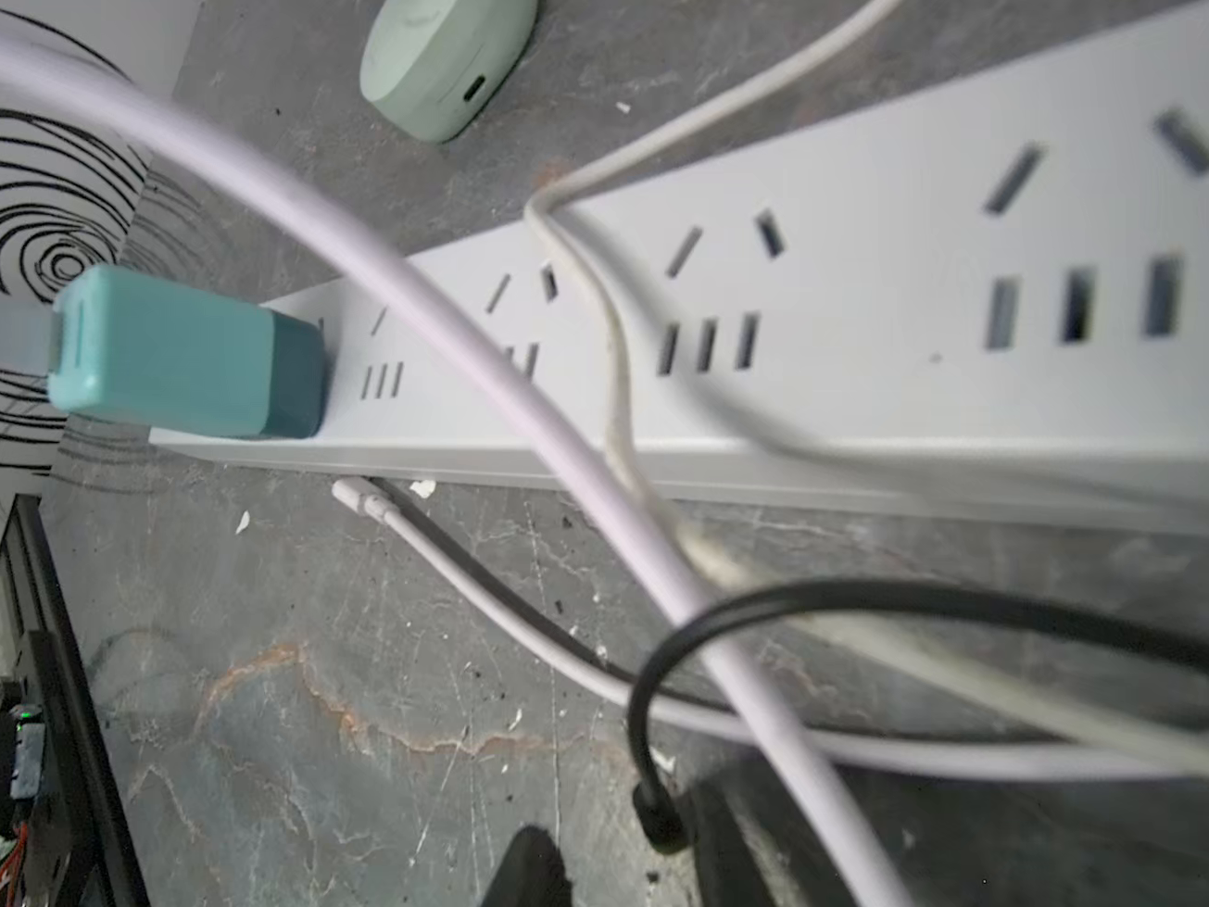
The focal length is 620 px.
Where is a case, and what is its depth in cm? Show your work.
Pixel: (447, 57)
Opposite edges: (359, 67), (514, 67)
Apparent size = 514 - 359 = 155 px
Actual size ≈ 4.9 cm
Distance = focal length × actual size / apparent size = 620 × 4.9 / 155 = 19.6 cm
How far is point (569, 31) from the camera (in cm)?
17.6
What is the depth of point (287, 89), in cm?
33.0
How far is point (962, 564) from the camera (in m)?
0.10
